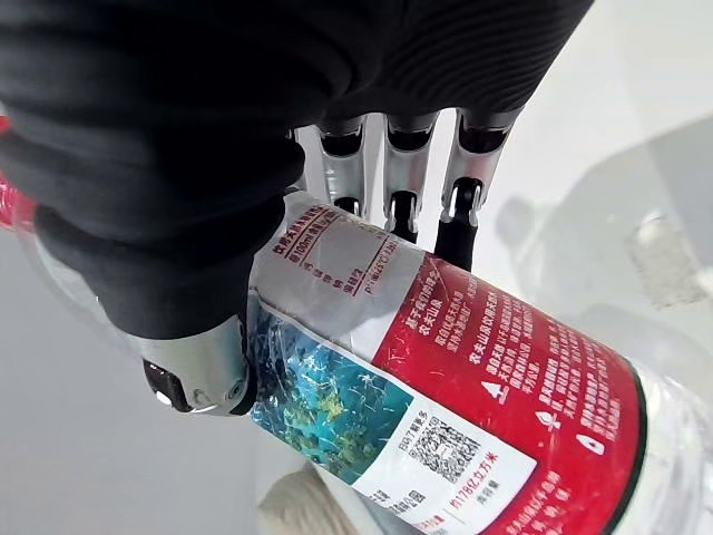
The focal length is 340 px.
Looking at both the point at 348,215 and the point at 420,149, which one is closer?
the point at 348,215

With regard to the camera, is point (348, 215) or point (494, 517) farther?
point (348, 215)

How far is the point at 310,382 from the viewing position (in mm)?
84

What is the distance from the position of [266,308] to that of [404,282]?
0.04 metres

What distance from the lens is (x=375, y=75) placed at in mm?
64

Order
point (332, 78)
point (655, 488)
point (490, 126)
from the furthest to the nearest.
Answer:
point (490, 126) > point (655, 488) > point (332, 78)

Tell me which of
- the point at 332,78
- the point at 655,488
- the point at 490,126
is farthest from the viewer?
the point at 490,126

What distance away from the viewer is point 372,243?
0.09 meters

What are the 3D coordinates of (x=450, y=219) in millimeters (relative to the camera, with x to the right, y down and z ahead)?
(44, -25, 142)

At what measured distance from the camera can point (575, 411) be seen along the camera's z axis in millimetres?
80

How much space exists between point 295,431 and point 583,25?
23.3 centimetres

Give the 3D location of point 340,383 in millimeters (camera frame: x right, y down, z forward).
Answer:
(-2, 26, 82)

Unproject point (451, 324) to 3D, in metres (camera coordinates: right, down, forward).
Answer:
(0.027, 0.012, 0.086)

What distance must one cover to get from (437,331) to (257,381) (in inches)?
1.92

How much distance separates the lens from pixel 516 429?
0.08 metres

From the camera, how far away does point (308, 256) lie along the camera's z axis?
0.09 metres

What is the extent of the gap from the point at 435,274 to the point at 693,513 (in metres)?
0.08

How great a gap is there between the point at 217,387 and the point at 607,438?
0.09 m

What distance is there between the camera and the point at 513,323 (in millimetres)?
92

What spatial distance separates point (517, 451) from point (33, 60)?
105 mm

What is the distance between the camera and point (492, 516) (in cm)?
7.8

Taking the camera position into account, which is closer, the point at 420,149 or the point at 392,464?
the point at 392,464

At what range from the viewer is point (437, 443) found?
7.9 centimetres
